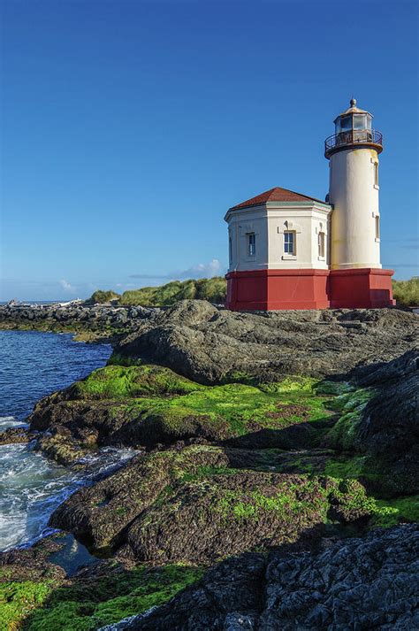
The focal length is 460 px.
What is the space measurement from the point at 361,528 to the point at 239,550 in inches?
57.4

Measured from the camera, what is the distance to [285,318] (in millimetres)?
22922

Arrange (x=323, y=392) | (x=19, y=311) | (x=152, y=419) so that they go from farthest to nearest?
(x=19, y=311) > (x=323, y=392) > (x=152, y=419)

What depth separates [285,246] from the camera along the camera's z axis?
81.4ft

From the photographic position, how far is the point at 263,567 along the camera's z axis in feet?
11.4

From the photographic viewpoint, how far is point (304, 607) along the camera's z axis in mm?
2791

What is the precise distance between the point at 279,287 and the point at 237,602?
2207 centimetres

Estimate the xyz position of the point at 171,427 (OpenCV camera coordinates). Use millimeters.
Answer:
(-786, 2276, 9445)

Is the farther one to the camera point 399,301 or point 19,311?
point 19,311

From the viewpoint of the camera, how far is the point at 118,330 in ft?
122

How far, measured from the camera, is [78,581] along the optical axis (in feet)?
15.1

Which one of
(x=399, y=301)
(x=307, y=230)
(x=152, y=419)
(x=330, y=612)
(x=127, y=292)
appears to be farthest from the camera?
(x=127, y=292)

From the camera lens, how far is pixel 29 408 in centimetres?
1531

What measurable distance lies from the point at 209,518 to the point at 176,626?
2.69 m

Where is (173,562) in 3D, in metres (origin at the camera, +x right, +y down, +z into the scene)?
(-0.38, 2.63, 4.92)

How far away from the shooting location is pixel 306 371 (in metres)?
12.9

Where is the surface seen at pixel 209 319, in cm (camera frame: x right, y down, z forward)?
(-2, 18, 1898)

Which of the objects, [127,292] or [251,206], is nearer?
[251,206]

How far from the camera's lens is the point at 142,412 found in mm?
10445

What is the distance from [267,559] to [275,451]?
4.53 meters

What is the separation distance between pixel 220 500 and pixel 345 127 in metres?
25.0

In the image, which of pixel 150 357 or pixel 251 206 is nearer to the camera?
pixel 150 357

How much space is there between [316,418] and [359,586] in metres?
6.91
